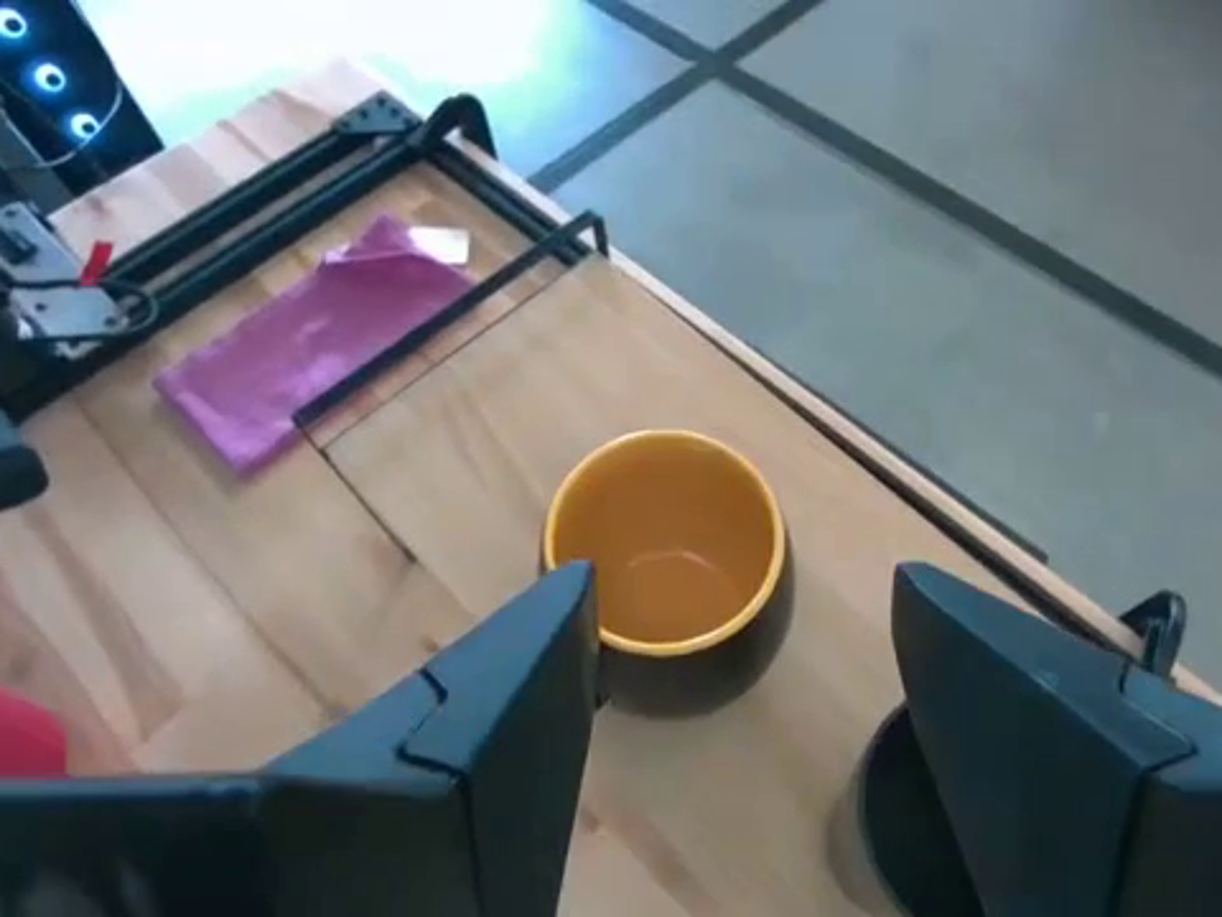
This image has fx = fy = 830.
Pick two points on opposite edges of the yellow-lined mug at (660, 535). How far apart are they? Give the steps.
Physical size: about 10.8 cm
Opposite edges: (613, 441), (739, 691)
Size in the image = sqrt((739 - 613)^2 + (691 - 441)^2) = 280 px
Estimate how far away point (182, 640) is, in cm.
54.2
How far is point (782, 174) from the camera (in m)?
1.963
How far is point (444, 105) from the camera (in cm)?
75.0
